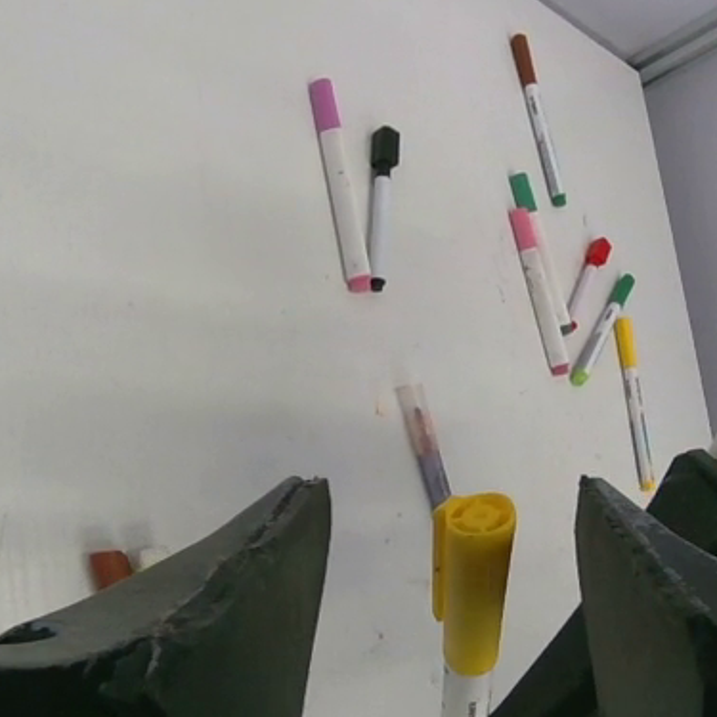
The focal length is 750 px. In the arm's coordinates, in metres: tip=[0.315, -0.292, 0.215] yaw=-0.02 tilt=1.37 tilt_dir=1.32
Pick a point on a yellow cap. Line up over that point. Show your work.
Yellow cap: pixel (473, 528)
Going straight down, the gripper lands at: (58, 583)
Gap right in the picture ≈ -0.014 m, after correcting for the viewing angle (in raw pixels, the point is right of the landing spot)
Gap up in the picture ≈ -0.011 m, after correcting for the viewing angle (in raw pixels, the point is above the landing spot)
Picture right, in the arm's axes = (cos(yaw), sin(yaw)) = (cos(-0.02), sin(-0.02)) = (1.000, -0.020)
Picture up, in the arm's axes = (-sin(yaw), cos(yaw)) = (0.020, 1.000)
Move = gap right × picture right + gap up × picture up = -0.014 × (1.000, -0.020) + (-0.011) × (0.020, 1.000) = (-0.014, -0.011) m
Target = tip + move = (0.315, -0.292) + (-0.014, -0.011) = (0.301, -0.303) m
Distance to move = √((-0.014)² + (-0.011)²) = 0.018 m
Lined up to begin with (within 0.02 m)? 0.018 < 0.02, so yes
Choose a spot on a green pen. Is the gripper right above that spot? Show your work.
Green pen: pixel (587, 358)
Going straight down, the gripper lands at: (58, 583)
Gap right in the picture ≈ 0.333 m
Gap up in the picture ≈ 0.203 m
Picture right, in the arm's axes = (cos(yaw), sin(yaw)) = (cos(-0.02), sin(-0.02)) = (1.000, -0.020)
Picture up, in the arm's axes = (-sin(yaw), cos(yaw)) = (0.020, 1.000)
Move = gap right × picture right + gap up × picture up = 0.333 × (1.000, -0.020) + 0.203 × (0.020, 1.000) = (0.337, 0.196) m
Target = tip + move = (0.315, -0.292) + (0.337, 0.196) = (0.652, -0.096) m
Distance to move = √(0.337² + 0.196²) = 0.390 m
Lined up (within 0.02 m)? 0.390 ≥ 0.02, so no
